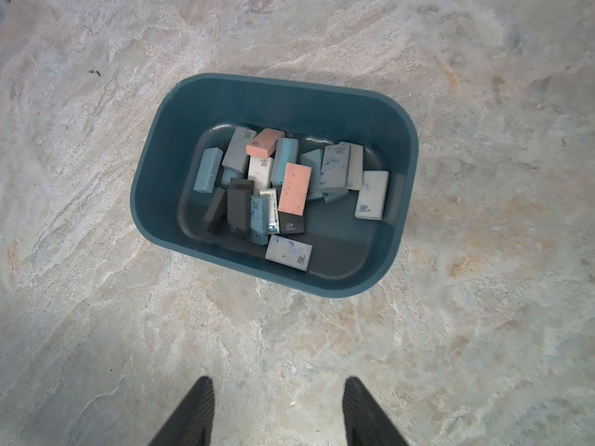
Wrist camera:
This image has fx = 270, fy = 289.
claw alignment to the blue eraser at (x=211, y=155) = 76 millimetres to the left, then 34 millimetres up
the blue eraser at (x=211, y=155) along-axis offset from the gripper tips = 231 millimetres
